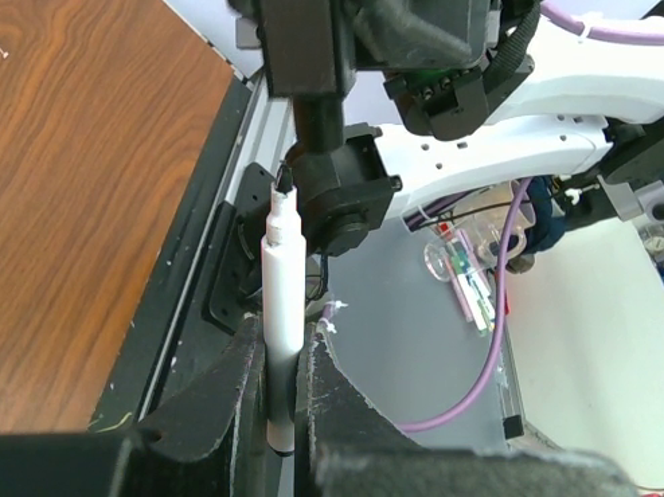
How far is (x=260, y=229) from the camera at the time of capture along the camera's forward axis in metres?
0.453

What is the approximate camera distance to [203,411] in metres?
0.085

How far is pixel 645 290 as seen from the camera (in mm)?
2380

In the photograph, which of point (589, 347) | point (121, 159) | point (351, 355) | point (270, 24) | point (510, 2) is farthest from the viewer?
point (589, 347)

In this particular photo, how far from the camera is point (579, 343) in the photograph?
7.946ft

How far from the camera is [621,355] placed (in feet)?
7.512

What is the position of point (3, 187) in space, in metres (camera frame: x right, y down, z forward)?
(-0.209, -0.039, 0.324)

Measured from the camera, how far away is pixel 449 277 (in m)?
0.796

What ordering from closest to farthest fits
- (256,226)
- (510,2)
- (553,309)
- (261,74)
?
(510,2)
(256,226)
(261,74)
(553,309)

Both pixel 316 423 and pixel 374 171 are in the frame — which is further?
pixel 374 171

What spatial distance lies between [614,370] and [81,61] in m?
2.429

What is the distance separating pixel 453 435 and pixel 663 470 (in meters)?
1.865

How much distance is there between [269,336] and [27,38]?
39.5 cm

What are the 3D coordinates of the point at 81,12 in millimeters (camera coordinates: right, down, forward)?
(-222, -209, 452)

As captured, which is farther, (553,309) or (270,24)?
(553,309)

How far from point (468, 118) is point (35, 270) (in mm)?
273

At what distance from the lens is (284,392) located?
0.124 m

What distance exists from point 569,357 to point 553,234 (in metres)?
1.319

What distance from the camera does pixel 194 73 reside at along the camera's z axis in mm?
548

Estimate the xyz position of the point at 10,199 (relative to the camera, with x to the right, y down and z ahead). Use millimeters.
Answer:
(-205, -31, 324)

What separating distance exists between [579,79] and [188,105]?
352 millimetres

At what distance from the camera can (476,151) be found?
412 mm

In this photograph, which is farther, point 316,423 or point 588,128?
point 588,128
